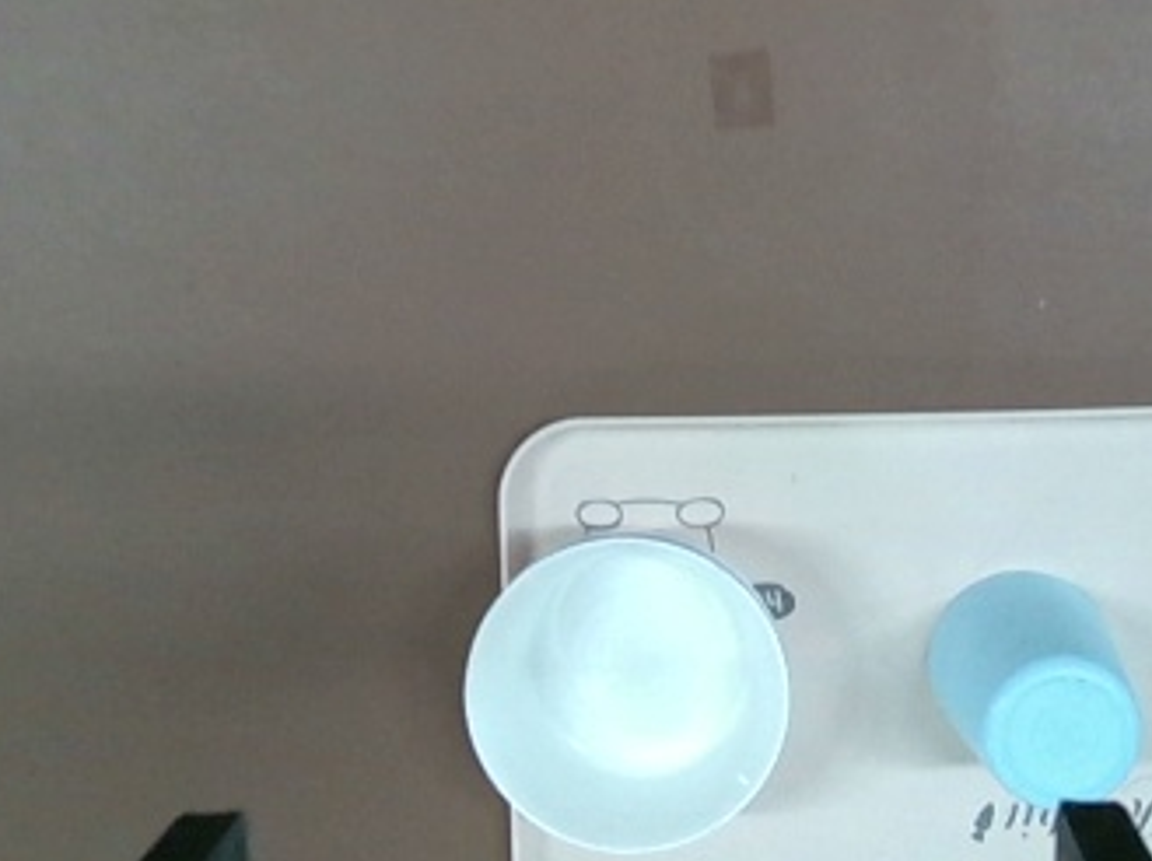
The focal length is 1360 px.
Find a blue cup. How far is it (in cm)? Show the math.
Pixel: (1027, 673)
Endpoints: (953, 727), (1114, 658)
Span in the image = √((1114 − 953)² + (727 − 658)²) = 175 px
True span ≈ 6.4 cm
Distance from the camera = focal length × true span / span in the image = 1360 × 6.4 / 175 = 49.7 cm
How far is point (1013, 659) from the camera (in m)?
0.483
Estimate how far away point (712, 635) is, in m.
0.534
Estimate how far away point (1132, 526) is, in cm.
55.1
